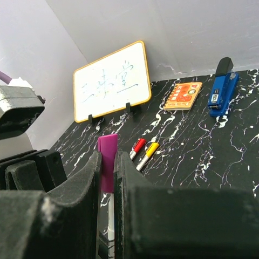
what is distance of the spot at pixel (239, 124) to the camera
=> About 17.0 inches.
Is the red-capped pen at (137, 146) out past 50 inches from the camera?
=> No.
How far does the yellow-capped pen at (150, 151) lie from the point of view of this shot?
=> The camera is 19.2 inches from the yellow-capped pen at (150, 151).
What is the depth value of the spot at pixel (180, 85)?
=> Roughly 24.2 inches.
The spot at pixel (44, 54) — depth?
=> 30.1 inches from the camera.
